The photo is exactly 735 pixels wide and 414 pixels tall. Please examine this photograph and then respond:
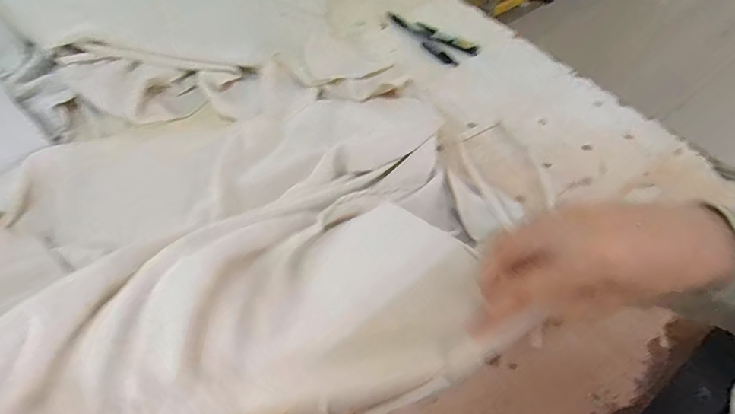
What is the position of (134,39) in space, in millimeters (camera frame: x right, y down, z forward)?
(-283, -204, 544)

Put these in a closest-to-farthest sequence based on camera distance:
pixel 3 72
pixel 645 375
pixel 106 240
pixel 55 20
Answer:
pixel 645 375 → pixel 106 240 → pixel 3 72 → pixel 55 20

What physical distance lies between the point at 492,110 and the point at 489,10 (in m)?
1.283

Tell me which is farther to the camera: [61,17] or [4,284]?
[61,17]

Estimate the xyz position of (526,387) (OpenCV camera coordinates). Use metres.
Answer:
(0.126, 0.143, 0.344)

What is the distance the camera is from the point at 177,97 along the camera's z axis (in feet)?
1.679

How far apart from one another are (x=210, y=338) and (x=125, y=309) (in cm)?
6.6

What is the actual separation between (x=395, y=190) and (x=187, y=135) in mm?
238

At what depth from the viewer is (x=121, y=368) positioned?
26.8 cm

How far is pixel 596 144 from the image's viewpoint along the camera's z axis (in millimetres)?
476

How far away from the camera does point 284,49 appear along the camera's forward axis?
534mm

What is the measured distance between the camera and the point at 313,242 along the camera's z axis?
337 millimetres

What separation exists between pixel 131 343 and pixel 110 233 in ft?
0.560

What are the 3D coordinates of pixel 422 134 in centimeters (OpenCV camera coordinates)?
(5.6, -7.3, 44.0)

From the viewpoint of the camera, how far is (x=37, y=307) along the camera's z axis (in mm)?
316

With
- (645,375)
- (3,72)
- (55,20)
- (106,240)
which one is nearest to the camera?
(645,375)

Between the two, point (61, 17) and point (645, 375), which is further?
point (61, 17)

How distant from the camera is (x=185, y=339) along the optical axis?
0.909 feet

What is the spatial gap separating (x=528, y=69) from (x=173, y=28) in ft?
1.460

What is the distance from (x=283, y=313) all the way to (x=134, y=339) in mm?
93

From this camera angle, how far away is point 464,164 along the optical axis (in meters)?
0.456

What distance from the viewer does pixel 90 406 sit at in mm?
255

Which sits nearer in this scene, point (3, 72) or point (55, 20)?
point (3, 72)
